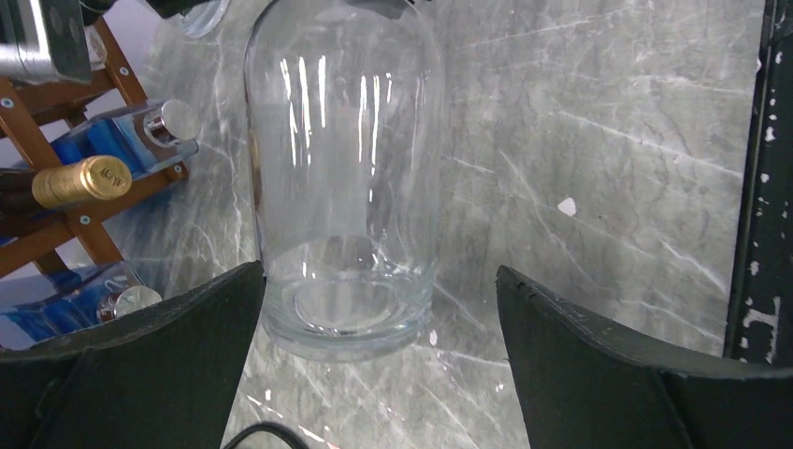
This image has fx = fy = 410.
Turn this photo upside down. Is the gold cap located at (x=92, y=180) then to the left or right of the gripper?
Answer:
Right.
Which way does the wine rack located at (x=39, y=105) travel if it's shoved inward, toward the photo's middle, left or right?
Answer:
Right.
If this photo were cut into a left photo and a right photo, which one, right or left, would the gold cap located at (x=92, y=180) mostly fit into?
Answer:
Left.
